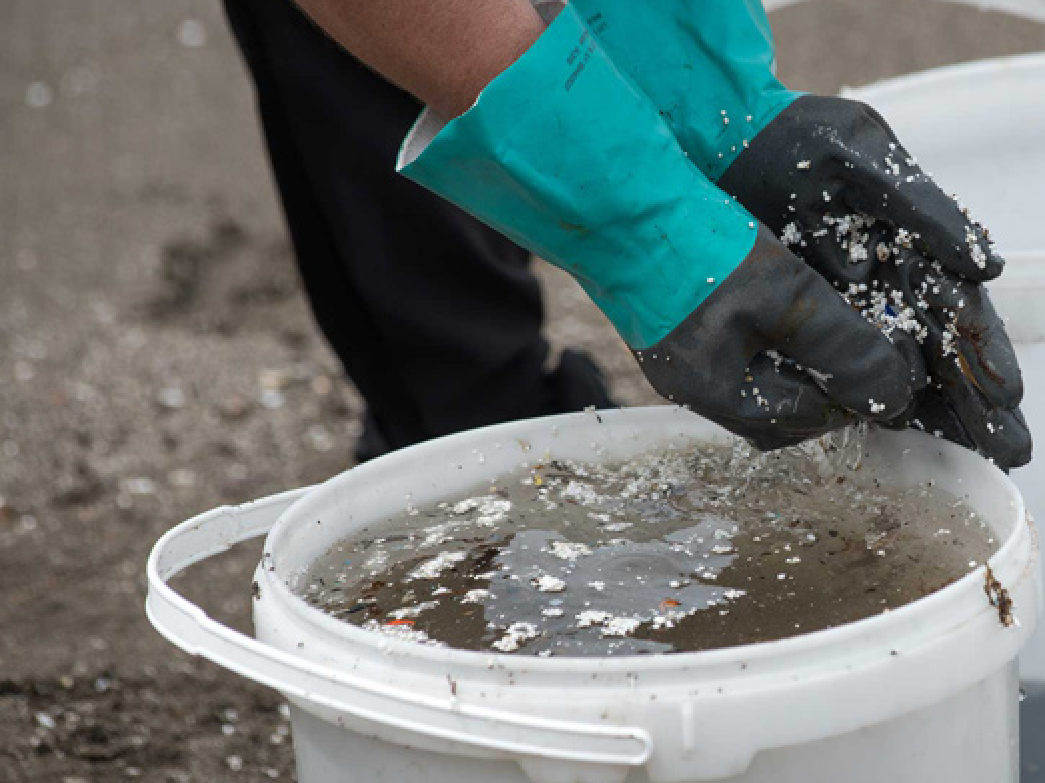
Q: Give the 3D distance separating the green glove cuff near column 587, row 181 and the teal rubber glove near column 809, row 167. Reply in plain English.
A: It comes to 12 cm.
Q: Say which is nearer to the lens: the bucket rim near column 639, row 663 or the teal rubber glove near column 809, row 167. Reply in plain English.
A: The bucket rim, by the look of it.
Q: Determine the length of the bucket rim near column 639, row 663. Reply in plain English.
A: That's around 28 cm.
